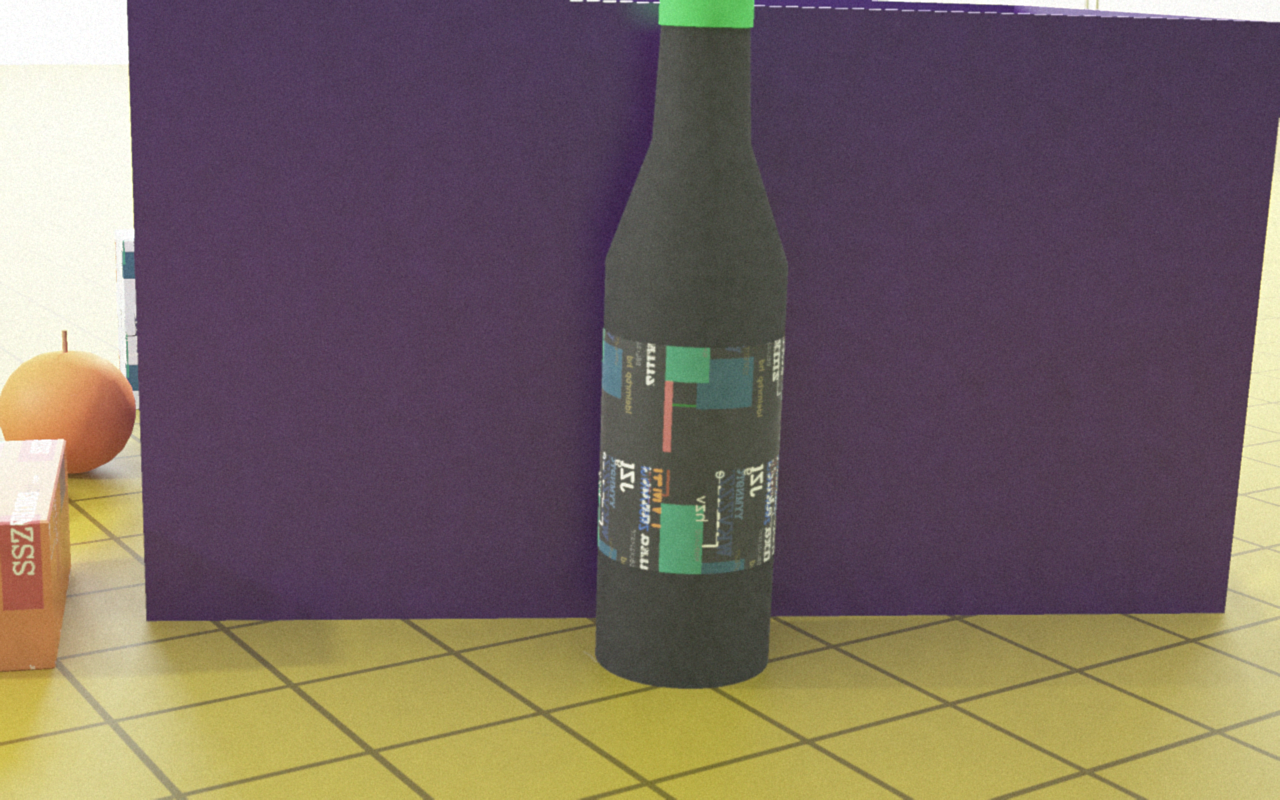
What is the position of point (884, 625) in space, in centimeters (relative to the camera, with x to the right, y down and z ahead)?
(9.0, 8.3, 66.5)

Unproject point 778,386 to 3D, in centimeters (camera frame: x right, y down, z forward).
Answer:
(4.5, -0.4, 59.6)

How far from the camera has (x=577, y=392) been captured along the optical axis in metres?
0.643

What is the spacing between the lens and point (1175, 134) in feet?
2.114

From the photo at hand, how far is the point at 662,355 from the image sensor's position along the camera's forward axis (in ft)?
1.890

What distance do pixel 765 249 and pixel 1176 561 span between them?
221mm

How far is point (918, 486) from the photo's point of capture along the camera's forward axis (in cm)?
66.5

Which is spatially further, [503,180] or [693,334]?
[503,180]

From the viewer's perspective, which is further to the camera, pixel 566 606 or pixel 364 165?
pixel 566 606

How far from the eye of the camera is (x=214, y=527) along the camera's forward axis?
64.0 centimetres

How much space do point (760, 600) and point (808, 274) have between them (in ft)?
0.388

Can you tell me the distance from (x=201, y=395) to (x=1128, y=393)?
0.333 meters

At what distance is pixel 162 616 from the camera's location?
2.119ft

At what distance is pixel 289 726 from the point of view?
561 millimetres

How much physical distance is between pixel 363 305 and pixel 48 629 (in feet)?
0.491

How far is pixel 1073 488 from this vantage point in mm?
671

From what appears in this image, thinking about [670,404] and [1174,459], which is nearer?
[670,404]
